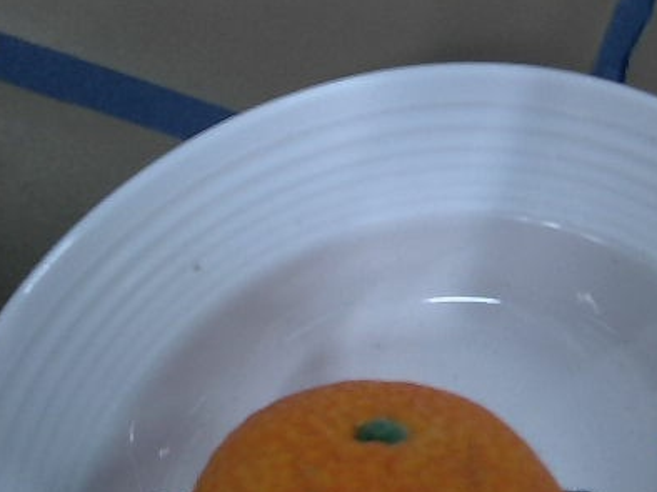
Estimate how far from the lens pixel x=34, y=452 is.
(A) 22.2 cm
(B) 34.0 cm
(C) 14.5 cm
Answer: (C)
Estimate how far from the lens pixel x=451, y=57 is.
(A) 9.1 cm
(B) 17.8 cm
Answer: (B)
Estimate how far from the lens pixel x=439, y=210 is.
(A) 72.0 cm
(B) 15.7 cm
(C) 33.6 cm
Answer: (B)
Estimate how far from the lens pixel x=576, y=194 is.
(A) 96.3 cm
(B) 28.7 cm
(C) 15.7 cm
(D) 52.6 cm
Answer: (C)
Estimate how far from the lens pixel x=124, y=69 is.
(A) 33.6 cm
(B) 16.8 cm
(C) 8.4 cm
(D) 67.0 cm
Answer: (B)
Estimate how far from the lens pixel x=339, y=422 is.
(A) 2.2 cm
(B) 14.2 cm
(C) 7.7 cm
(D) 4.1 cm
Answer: (B)
